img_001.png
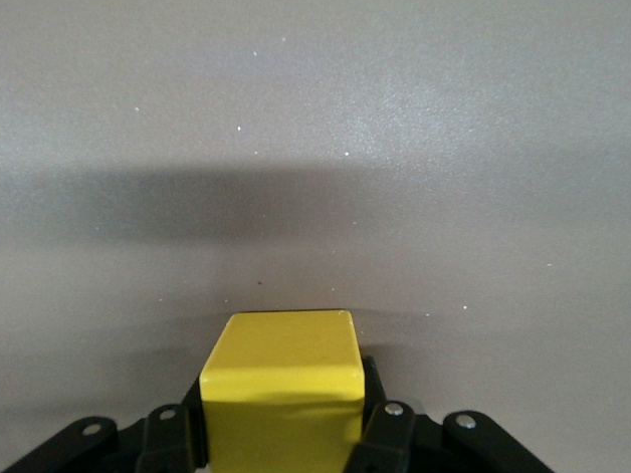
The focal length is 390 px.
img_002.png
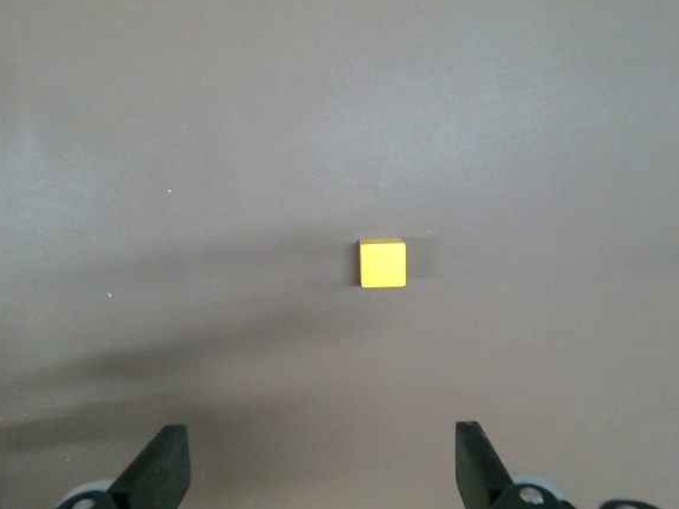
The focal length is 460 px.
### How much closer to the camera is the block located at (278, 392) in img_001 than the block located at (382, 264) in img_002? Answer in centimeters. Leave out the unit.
39.6

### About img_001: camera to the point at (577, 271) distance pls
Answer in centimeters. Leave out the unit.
15.9

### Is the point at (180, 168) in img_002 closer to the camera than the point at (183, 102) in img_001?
No.

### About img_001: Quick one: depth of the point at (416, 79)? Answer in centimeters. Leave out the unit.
14.5

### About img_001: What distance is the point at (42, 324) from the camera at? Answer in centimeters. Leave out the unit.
16.2

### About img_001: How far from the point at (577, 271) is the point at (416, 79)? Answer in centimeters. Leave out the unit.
10.2

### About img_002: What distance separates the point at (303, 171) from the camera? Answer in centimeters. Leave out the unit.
53.9

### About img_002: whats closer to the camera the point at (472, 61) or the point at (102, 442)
point at (472, 61)

